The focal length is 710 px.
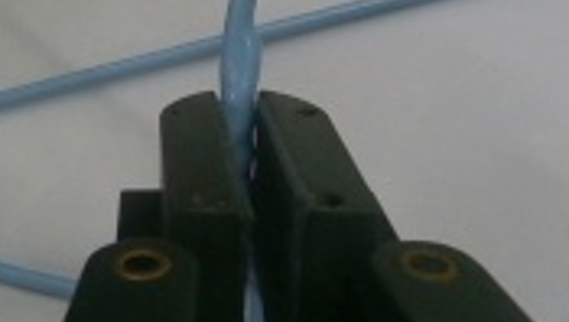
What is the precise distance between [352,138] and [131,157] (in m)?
0.059

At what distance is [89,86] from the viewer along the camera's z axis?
0.647ft

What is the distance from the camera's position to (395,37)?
0.202 metres

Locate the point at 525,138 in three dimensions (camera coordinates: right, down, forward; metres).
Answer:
(0.060, -0.006, 0.190)

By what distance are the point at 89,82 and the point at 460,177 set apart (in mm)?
102

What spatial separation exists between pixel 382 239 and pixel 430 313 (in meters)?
0.014

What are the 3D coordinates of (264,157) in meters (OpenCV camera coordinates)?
(-0.003, -0.001, 0.099)

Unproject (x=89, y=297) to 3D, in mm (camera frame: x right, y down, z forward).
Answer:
(-18, 13, 65)

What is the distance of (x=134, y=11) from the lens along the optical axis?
0.206m

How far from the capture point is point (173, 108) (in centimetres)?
11.0

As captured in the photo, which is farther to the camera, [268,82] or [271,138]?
[268,82]

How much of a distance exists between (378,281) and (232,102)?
0.049 meters

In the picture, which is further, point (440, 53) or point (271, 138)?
point (440, 53)

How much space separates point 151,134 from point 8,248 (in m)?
0.049

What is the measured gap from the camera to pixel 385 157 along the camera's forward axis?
0.189m

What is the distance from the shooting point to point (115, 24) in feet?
0.672

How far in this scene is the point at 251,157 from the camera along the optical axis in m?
0.109

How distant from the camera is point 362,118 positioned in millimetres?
193

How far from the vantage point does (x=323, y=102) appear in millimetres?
195

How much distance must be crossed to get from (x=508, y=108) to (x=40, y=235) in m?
0.127
